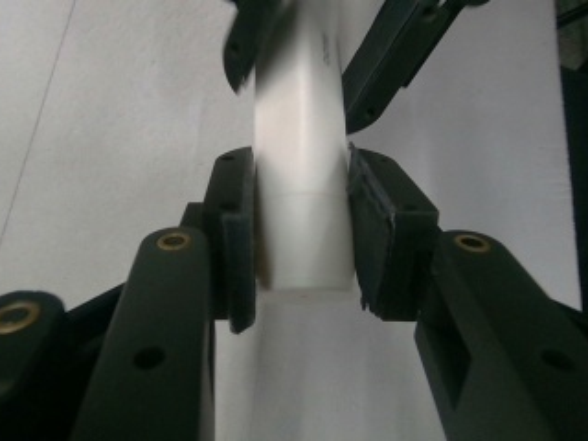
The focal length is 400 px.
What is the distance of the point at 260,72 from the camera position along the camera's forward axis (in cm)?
10.0

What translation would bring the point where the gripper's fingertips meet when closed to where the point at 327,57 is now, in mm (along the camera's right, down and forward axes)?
(9, -35, -11)

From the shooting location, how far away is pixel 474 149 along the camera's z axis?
157 millimetres

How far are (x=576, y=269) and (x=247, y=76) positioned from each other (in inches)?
5.29

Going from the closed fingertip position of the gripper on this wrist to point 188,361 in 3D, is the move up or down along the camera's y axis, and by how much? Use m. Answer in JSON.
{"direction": "down", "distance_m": 0.022}

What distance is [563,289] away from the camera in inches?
5.73

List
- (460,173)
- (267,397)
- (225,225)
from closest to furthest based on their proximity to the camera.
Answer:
(225,225), (267,397), (460,173)

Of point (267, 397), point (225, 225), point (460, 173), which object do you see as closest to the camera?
point (225, 225)

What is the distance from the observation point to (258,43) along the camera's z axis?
0.307ft

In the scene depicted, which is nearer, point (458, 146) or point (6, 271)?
point (6, 271)

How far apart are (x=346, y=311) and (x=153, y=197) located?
78 millimetres

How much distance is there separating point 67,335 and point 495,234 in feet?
0.461

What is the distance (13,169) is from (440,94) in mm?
164

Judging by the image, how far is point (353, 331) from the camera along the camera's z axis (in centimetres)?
13.5

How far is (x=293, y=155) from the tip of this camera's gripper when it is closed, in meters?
0.025

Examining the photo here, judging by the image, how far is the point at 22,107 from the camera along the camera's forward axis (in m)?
0.143

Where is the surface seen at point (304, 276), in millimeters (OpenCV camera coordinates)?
(2, 11, 78)

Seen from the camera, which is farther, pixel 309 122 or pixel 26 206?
pixel 26 206

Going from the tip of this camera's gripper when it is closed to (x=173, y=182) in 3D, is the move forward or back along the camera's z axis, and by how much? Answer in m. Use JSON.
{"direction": "forward", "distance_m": 0.034}

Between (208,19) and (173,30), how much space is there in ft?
0.049

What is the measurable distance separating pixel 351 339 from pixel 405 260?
0.071 m

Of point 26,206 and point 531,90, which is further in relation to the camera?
point 531,90

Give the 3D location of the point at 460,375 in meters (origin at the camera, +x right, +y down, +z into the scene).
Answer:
(0.027, 0.025, 0.066)

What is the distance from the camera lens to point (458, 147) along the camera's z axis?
156 mm

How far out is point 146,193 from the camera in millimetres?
140

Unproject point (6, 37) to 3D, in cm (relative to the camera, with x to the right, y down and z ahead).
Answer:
(-11.3, -7.2, 15.0)

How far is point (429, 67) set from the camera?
0.540ft
